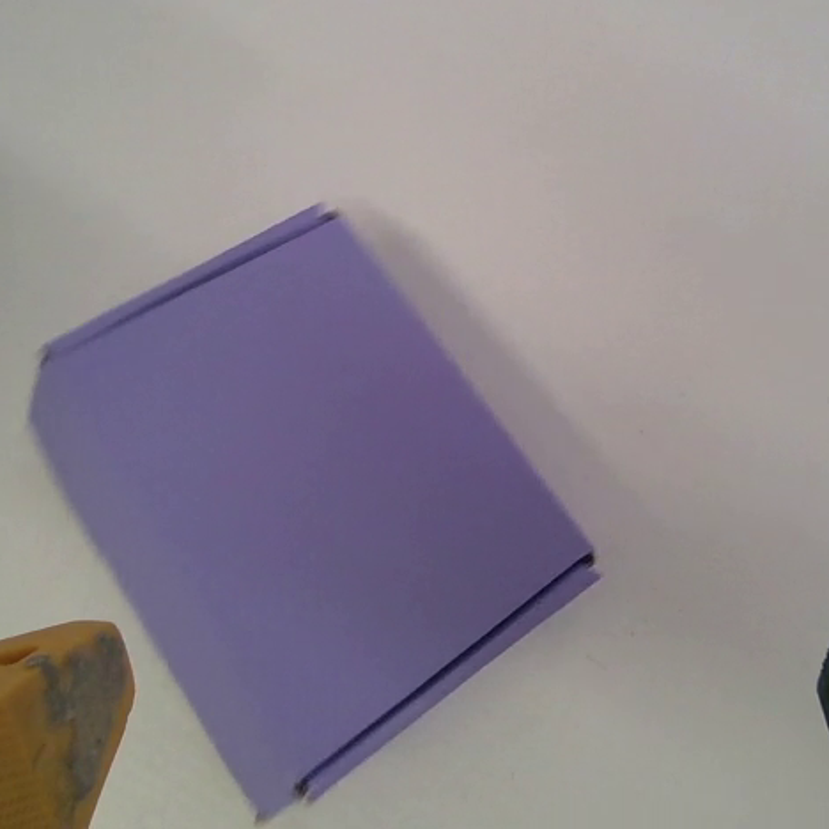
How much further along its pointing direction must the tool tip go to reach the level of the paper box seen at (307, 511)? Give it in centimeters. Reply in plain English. About 9.6 centimeters.
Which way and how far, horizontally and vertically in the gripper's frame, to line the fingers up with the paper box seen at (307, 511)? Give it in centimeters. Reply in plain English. Shift 4.8 centimeters to the left and 4.2 centimeters down.
